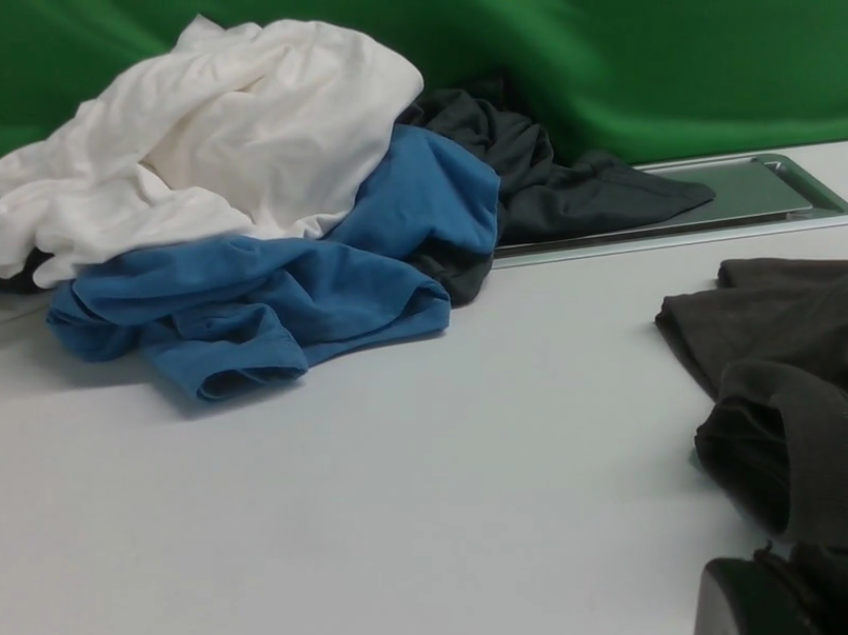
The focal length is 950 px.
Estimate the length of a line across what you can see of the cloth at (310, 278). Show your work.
Actual size ~ 20.9 cm
Endpoints: (144, 354), (497, 193)
Size in the image = sqrt((497 - 144)**2 + (354 - 193)**2) = 388 px
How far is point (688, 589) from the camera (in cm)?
32.4
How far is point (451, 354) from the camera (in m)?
0.468
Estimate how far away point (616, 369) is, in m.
0.443
